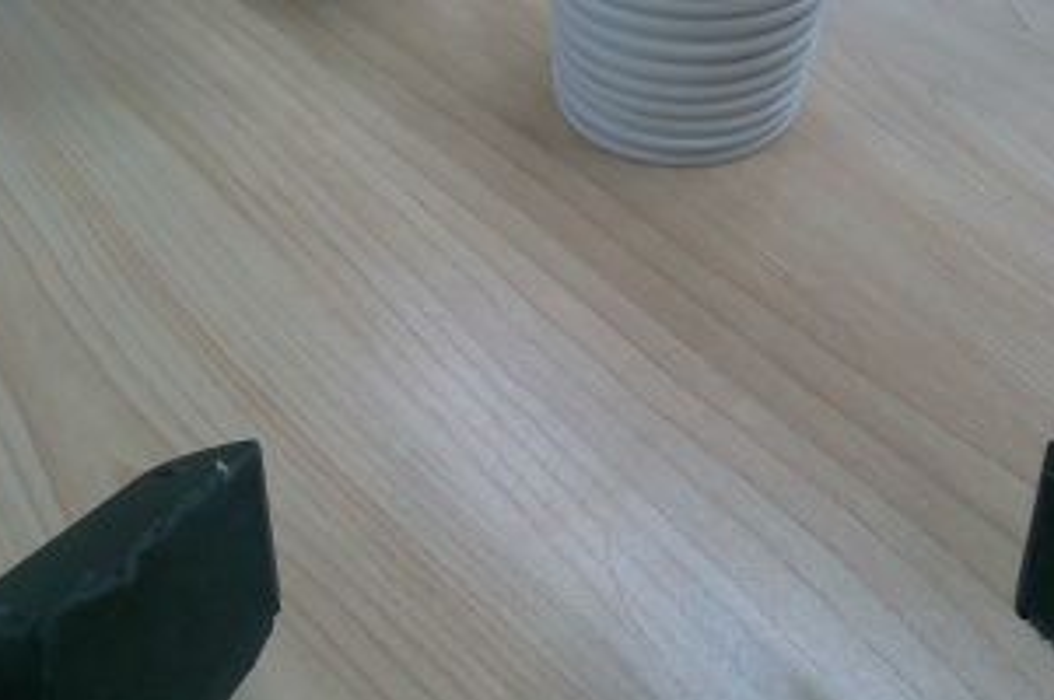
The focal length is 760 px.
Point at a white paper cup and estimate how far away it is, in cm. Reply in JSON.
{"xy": [677, 71], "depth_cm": 18.1}
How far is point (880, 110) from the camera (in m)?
0.218
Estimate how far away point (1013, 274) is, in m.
0.184
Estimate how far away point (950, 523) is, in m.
0.149
